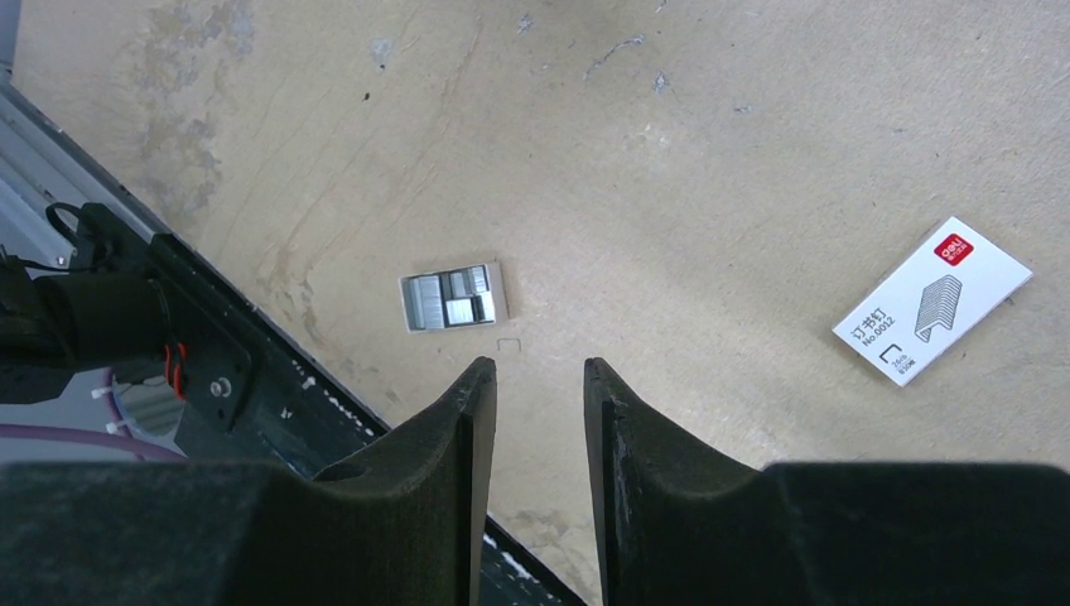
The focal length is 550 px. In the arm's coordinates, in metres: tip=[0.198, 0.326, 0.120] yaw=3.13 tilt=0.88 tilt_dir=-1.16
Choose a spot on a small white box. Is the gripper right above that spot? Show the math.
Small white box: at (957, 278)
Where the gripper would land: (647, 321)
Gap right in the picture ~ 0.111 m
Gap up in the picture ~ 0.023 m
Picture right, in the arm's axes = (cos(yaw), sin(yaw)) = (cos(3.13), sin(3.13)) = (-1.000, 0.012)
Picture up, in the arm's axes = (-sin(yaw), cos(yaw)) = (-0.012, -1.000)
Move = gap right * picture right + gap up * picture up = 0.111 * (-1.000, 0.012) + 0.023 * (-0.012, -1.000) = (-0.111, -0.022) m
Target = tip + move = (0.198, 0.326) + (-0.111, -0.022) = (0.087, 0.304) m
Distance to move = sqrt((-0.111)**2 + (-0.022)**2) = 0.113 m
Lined up (within 0.02 m)? 0.113 >= 0.02, so no
